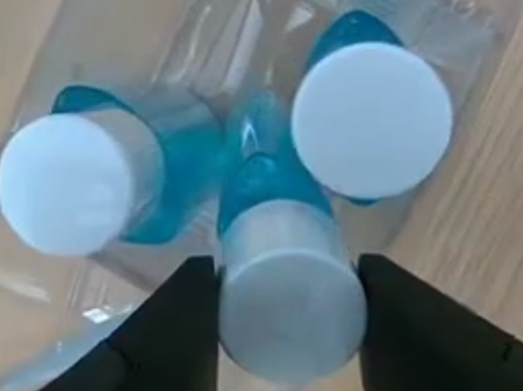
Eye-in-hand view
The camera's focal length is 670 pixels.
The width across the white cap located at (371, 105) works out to 0.8 inches.
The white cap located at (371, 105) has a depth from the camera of 3.4 inches.
